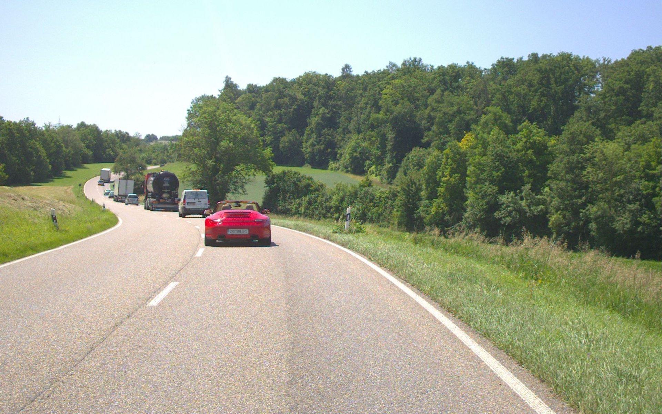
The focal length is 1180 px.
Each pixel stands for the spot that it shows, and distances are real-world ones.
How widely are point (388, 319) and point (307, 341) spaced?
7.32ft

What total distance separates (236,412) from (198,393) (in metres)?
0.72

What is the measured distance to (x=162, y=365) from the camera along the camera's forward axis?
33.5ft

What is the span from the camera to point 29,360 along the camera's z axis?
10.5 meters

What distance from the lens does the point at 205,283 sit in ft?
63.4

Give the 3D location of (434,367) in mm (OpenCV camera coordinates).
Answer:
(917, 1421, 10289)

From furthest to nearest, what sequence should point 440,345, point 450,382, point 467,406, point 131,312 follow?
point 131,312 → point 440,345 → point 450,382 → point 467,406

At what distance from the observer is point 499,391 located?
8.99 m

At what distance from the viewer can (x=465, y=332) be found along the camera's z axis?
12.8m

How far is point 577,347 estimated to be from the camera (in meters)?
10.5

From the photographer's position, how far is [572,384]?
872 centimetres

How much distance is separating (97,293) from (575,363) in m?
9.47

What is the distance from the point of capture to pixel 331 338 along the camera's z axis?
39.9ft

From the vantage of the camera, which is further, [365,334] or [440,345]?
[365,334]

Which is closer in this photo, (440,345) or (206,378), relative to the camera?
(206,378)

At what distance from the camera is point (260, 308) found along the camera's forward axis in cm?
1530

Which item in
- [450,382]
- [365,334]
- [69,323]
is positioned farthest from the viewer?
[69,323]

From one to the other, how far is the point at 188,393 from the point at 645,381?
132 inches

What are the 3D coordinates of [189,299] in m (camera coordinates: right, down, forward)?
(-1.93, 1.33, 16.39)

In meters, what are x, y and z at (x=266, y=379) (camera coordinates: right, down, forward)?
(-0.50, 1.41, 9.48)

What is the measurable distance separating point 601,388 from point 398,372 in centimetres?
202

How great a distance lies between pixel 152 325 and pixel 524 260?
14409mm

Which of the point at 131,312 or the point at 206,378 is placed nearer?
the point at 206,378
